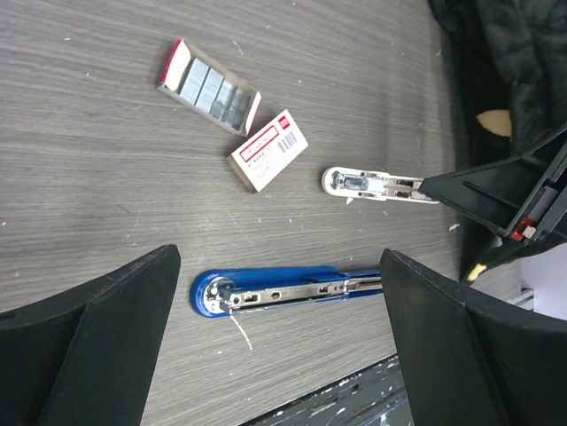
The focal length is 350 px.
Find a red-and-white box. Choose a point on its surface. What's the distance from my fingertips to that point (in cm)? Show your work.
Where the fingertips would meet: at (278, 254), depth ≈ 14.9 cm
Red-and-white box: at (272, 148), depth ≈ 28.8 cm
Forward = object depth - fingertip depth = 28.8 - 14.9 = 13.9 cm
Right of the fingertips ≈ -0.7 cm
Down from the fingertips ≈ -7.1 cm
Straight-line distance = √(forward² + right² + down²) = √(13.9² + (-0.7)² + (-7.1)²) = 15.6 cm
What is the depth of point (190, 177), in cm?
26.3
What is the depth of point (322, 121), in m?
0.345
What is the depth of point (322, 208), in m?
0.348
